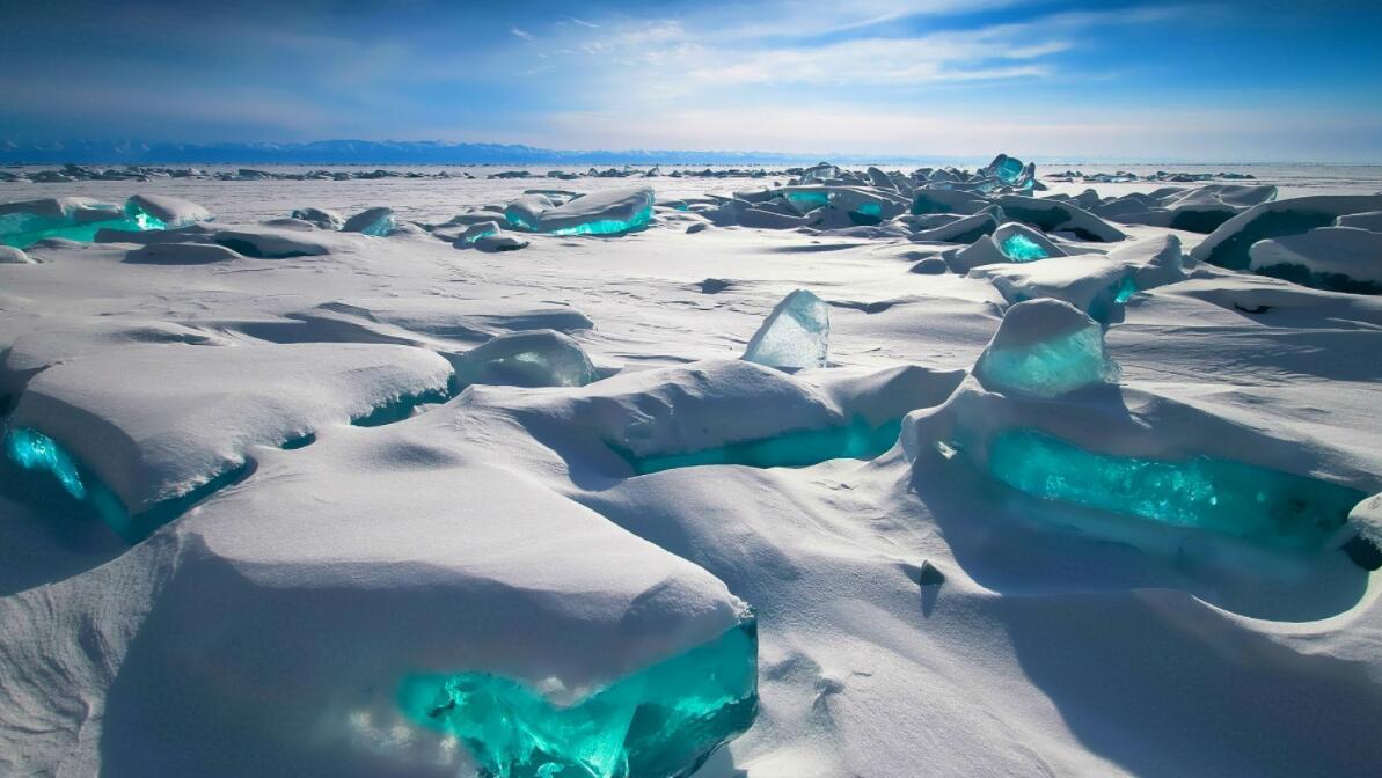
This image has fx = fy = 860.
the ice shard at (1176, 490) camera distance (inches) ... 74
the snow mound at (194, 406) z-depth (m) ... 1.92
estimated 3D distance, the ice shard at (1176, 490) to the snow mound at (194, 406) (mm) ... 2188
